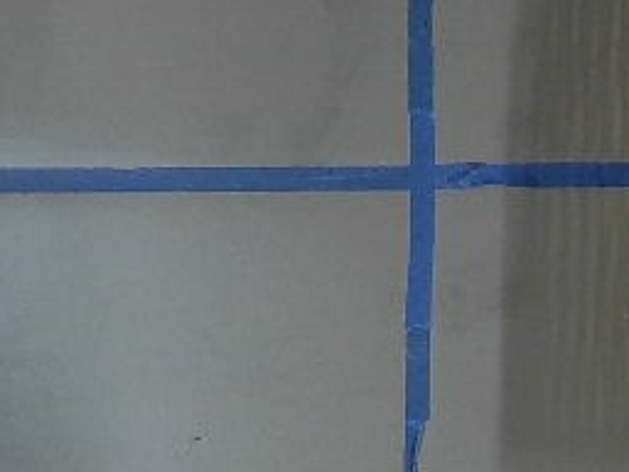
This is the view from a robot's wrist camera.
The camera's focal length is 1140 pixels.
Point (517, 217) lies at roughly 460mm from the camera.
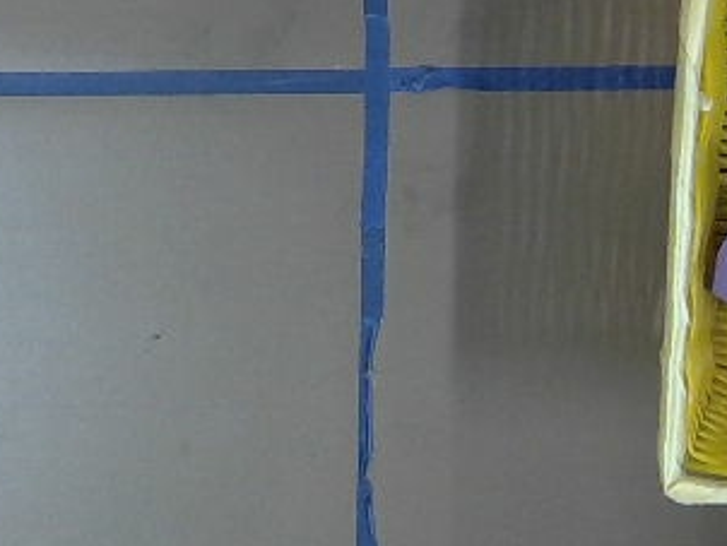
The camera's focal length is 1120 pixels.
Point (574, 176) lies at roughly 469mm from the camera.
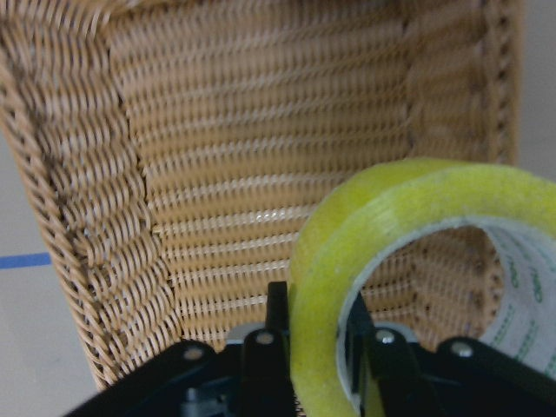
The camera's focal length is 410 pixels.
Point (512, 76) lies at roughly 182mm from the camera.
